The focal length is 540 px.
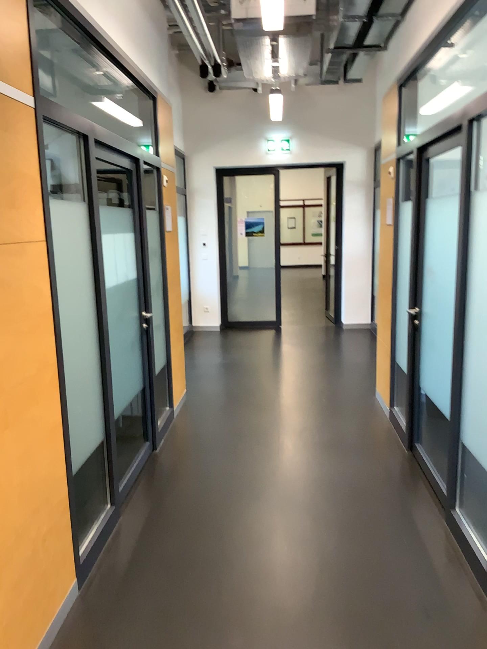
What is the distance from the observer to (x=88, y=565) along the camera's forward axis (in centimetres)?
257

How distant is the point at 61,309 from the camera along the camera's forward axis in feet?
7.70

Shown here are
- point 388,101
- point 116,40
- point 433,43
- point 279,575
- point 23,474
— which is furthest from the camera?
point 388,101

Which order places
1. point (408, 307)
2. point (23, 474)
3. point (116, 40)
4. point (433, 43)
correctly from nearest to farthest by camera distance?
point (23, 474) → point (433, 43) → point (116, 40) → point (408, 307)

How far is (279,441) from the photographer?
4047 mm

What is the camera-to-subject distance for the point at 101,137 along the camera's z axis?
2.92m

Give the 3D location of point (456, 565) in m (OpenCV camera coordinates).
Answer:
(1.01, 1.17, 2.54)

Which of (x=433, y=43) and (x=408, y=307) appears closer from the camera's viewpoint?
(x=433, y=43)

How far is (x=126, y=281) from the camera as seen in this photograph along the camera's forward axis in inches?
141

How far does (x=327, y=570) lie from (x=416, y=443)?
143 cm

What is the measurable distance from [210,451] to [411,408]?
1.45 m

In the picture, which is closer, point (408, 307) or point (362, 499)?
point (362, 499)

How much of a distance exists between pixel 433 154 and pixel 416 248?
673 millimetres

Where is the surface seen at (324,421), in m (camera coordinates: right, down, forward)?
(0.67, 0.85, 4.42)

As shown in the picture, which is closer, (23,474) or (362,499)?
(23,474)

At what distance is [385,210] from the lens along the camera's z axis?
436 centimetres

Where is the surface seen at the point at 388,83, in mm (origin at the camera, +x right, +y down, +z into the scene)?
(1111, -1784, 4125)

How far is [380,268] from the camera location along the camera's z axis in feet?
15.1

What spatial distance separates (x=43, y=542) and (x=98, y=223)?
1802 millimetres

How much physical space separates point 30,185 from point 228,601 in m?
1.89

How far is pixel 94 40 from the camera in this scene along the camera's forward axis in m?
2.93

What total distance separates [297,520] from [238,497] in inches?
16.7

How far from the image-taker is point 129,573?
2557 millimetres
